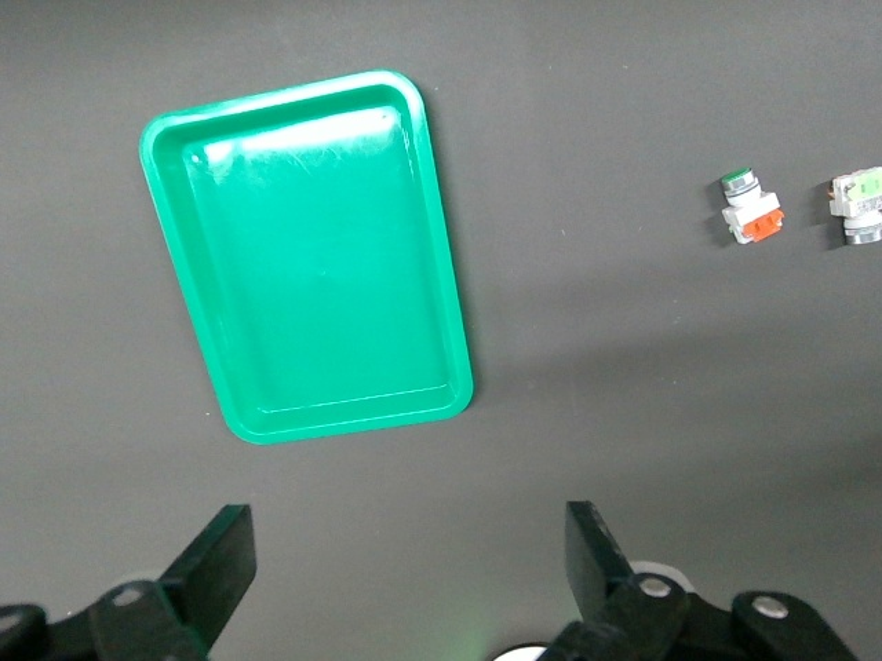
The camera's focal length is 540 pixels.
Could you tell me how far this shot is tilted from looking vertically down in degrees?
17
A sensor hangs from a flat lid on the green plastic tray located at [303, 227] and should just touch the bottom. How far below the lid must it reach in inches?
1.1
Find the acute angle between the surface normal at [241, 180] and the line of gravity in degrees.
1
